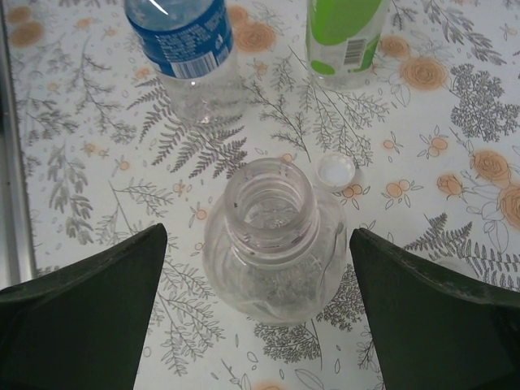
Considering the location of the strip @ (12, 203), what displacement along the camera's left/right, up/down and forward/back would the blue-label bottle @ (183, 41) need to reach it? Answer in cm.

left by 17.3, then down by 10.4, then forward by 8.4

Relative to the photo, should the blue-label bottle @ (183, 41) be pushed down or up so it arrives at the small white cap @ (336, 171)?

down

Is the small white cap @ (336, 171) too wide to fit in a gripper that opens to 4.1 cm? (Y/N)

N

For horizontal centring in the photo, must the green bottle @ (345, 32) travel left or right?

left

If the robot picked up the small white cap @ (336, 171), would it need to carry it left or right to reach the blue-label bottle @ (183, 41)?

left

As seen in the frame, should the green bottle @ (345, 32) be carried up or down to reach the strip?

down

